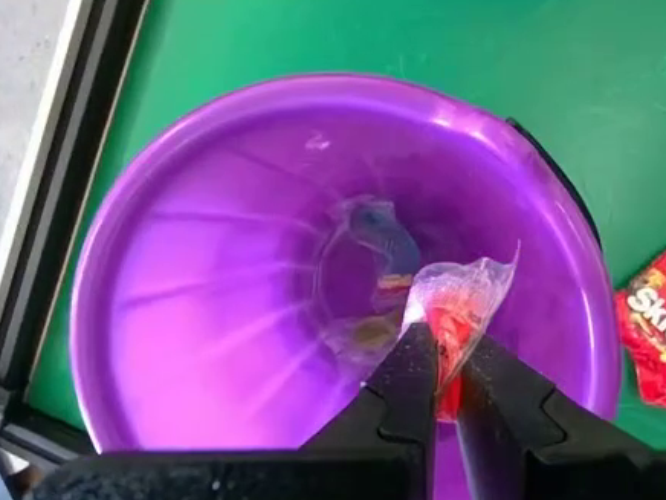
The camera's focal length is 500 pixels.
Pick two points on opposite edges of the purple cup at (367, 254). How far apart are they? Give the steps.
Real size ~ 15.3 cm
Endpoints: (76, 283), (589, 233)
Size in pixels = sqrt((589 - 76)**2 + (283 - 233)**2) = 515 px
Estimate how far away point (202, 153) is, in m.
0.150
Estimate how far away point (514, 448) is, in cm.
6.4
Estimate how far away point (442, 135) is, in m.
0.134
